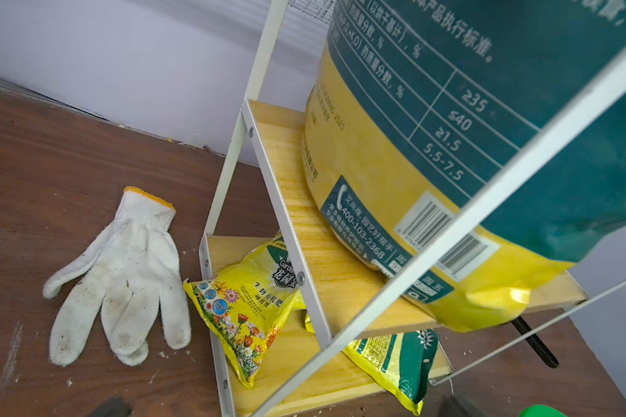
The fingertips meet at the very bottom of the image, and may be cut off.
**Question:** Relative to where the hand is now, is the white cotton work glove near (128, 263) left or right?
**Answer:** Left

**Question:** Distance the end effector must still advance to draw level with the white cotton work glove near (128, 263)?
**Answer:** Approx. 234 millimetres

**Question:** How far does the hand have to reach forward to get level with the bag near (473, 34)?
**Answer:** Approx. 68 millimetres

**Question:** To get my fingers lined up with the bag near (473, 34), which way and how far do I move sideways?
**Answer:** Right: 68 millimetres

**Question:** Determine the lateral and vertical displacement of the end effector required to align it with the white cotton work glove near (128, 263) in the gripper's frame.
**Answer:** Left: 162 millimetres, then down: 101 millimetres

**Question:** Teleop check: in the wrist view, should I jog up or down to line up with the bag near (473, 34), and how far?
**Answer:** Up: 93 millimetres

